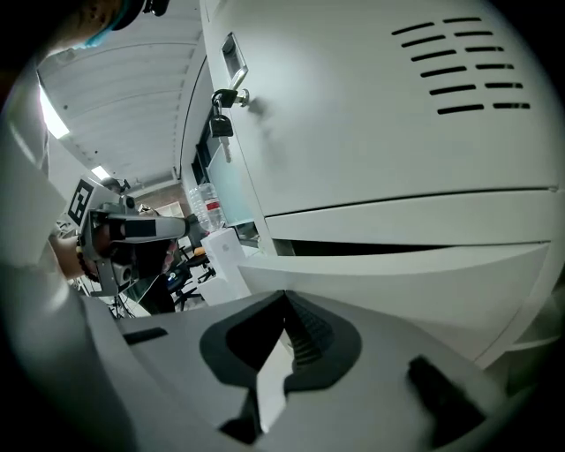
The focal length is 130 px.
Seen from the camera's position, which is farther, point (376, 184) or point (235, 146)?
point (235, 146)

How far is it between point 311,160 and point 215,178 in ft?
8.488

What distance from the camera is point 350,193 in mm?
86

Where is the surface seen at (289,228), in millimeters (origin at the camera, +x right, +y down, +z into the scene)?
(6, 3, 145)

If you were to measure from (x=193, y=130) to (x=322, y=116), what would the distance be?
2.949 meters

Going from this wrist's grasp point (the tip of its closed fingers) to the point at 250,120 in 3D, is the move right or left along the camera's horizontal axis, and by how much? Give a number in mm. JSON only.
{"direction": "left", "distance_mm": 29}

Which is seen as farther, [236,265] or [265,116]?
[236,265]

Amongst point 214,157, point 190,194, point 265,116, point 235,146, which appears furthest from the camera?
point 214,157

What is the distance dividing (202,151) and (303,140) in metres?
3.192

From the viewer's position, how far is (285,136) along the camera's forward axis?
4.02 inches

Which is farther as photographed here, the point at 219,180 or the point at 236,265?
the point at 219,180

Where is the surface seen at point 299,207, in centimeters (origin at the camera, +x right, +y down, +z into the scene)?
(1.5, -1.7, 12.3)

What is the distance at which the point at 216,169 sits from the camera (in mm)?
2064

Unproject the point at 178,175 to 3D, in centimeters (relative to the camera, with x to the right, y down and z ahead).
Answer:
(-320.6, -153.4, 332.8)

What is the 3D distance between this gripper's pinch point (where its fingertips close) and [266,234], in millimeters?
89

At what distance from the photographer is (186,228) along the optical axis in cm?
14.6

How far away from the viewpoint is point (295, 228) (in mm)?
139

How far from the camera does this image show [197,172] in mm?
2995

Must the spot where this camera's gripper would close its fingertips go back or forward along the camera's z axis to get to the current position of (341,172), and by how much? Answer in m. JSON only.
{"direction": "back", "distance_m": 0.022}

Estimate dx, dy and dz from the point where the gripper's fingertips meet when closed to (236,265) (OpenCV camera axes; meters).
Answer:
(-0.438, 0.321, 1.076)

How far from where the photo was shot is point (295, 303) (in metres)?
0.089

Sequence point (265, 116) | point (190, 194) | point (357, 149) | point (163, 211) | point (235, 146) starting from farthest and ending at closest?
1. point (163, 211)
2. point (190, 194)
3. point (235, 146)
4. point (265, 116)
5. point (357, 149)

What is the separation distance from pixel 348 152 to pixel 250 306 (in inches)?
4.70

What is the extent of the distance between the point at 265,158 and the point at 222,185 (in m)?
2.289

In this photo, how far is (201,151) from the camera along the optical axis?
7.657 ft

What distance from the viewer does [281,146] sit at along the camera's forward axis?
11.0 centimetres

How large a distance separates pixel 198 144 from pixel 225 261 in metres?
2.700
